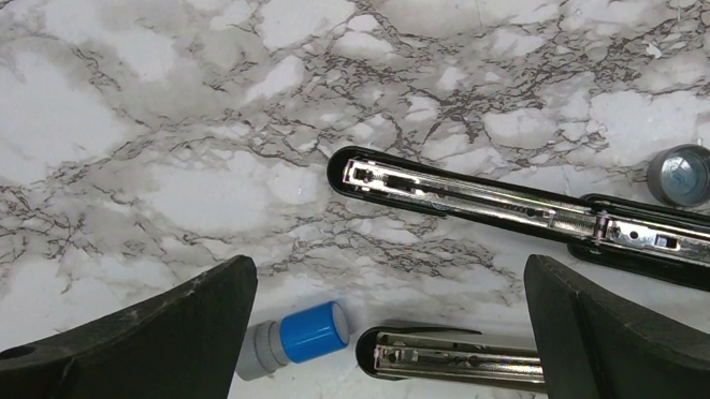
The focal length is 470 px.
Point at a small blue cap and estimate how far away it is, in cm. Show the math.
Position in the image: (314, 327)
Edges: (282, 343), (346, 321)
Size in the image = √((346 − 282)² + (343 − 321)²) = 68 px
Actual size ≈ 3.6 cm
Depth = focal length × actual size ÷ size in the image = 470 × 3.6 ÷ 68 = 24.9 cm
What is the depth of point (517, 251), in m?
0.262
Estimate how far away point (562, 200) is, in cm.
23.4
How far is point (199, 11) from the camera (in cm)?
28.3
